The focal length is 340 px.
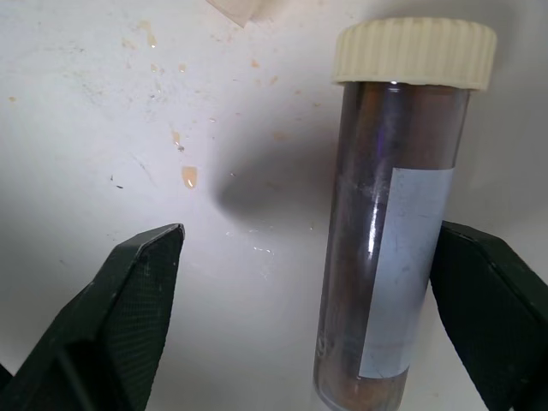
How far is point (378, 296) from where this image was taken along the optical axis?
0.266ft

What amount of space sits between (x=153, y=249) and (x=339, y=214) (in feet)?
0.146

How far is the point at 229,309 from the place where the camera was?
127mm

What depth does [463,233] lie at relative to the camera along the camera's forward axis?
0.078 m

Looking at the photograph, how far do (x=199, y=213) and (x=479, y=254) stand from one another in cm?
8.4

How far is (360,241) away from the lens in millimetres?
79

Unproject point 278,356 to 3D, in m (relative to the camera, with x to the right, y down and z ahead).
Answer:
(0.003, 0.057, 0.128)

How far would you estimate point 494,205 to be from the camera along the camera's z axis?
0.095m

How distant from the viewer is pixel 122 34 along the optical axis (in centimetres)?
10.7

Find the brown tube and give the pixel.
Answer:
(390,232)

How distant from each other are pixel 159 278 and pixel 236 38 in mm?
72

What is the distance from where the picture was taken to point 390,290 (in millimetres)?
80

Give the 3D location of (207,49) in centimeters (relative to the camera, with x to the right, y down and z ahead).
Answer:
(-1.9, -4.8, 10.3)

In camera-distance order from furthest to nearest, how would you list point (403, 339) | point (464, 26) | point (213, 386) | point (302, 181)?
1. point (213, 386)
2. point (302, 181)
3. point (403, 339)
4. point (464, 26)

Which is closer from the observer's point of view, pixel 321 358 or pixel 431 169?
pixel 431 169

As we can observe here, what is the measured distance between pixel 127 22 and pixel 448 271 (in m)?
0.118

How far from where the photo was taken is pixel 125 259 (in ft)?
0.226

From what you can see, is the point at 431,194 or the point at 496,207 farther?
the point at 496,207
